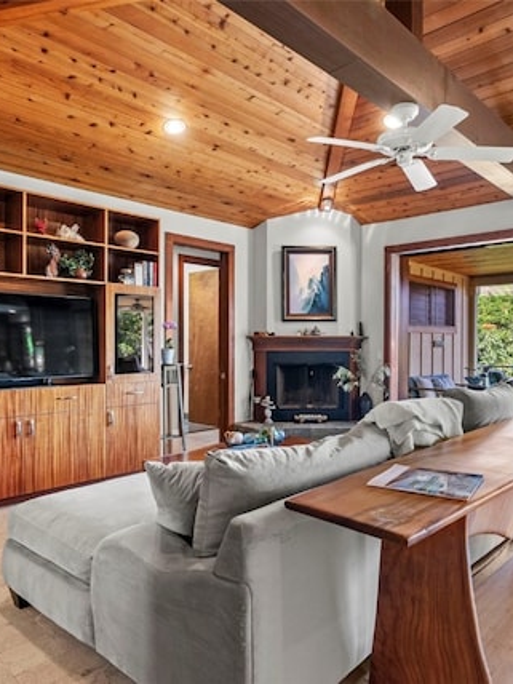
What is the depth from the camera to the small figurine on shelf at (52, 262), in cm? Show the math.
Edges: (54, 244), (51, 277)
Real span across the line of sight ≈ 27.5 cm
Span in pixels = sqrt((54 - 51)^2 + (277 - 244)^2) = 33 px
Focal length ≈ 490 px
Depth = focal length * real span / span in pixels = 490 * 27.5 / 33 = 408.3 cm
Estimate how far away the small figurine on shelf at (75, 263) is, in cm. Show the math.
Edges: (58, 263), (95, 263)
Real span across the line of sight ≈ 31.0 cm
Span in pixels = 95 - 58 = 37 px
Depth = focal length * real span / span in pixels = 490 * 31.0 / 37 = 410.5 cm
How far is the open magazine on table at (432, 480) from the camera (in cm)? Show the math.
Edges: (373, 477), (478, 489)
Real span across the line of sight ≈ 33.3 cm
Span in pixels = sqrt((478 - 373)^2 + (489 - 477)^2) = 106 px
Depth = focal length * real span / span in pixels = 490 * 33.3 / 106 = 153.9 cm
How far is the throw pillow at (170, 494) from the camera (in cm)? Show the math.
Edges: (183, 461), (183, 537)
Real span across the line of sight ≈ 26.5 cm
Span in pixels = 537 - 461 = 76 px
Depth = focal length * real span / span in pixels = 490 * 26.5 / 76 = 170.9 cm
